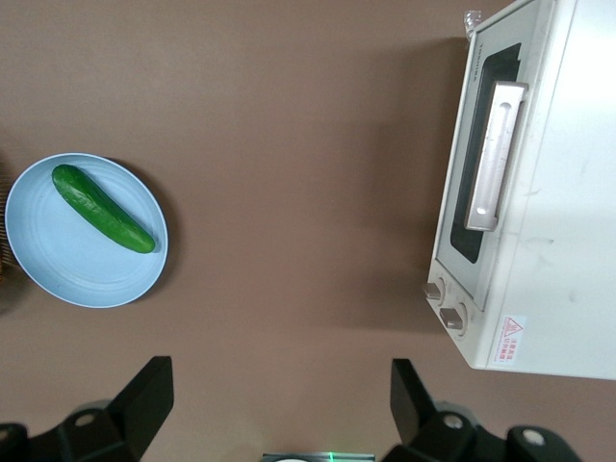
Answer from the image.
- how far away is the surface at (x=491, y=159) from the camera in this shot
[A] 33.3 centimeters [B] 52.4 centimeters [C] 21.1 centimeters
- A
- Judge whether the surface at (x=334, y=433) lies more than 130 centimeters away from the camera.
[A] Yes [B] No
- B
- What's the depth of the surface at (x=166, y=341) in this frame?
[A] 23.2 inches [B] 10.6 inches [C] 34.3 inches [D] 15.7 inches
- A
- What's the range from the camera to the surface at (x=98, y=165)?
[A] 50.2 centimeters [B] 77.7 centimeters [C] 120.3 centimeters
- A
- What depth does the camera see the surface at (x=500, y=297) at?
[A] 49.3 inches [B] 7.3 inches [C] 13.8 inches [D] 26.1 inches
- C
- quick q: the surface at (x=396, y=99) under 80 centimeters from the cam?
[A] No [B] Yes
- B
